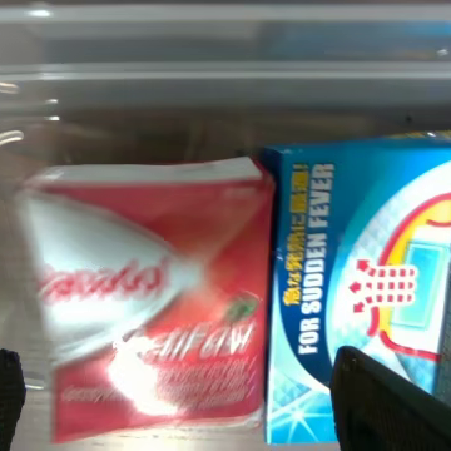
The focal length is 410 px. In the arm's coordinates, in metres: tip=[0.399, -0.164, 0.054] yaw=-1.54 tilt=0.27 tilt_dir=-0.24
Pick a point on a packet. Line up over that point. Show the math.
Packet: pixel (148, 233)
Where the gripper would land: (157, 323)
Error right in the image: about -0.002 m
Error up in the image: about 0.027 m
Image right, in the arm's axes = (cos(yaw), sin(yaw)) = (cos(-1.54), sin(-1.54)) = (0.031, -1.000)
Image up, in the arm's axes = (-sin(yaw), cos(yaw)) = (1.000, 0.031)
Move = error right * image right + error up * image up = -0.002 * (0.031, -1.000) + 0.027 * (1.000, 0.031) = (0.027, 0.003) m
Goal = tip + move = (0.399, -0.164) + (0.027, 0.003) = (0.426, -0.161) m
Length of the move = sqrt(0.027^2 + 0.003^2) = 0.027 m
Lined up to begin with (within 0.02 m)? 0.027 >= 0.02, so no
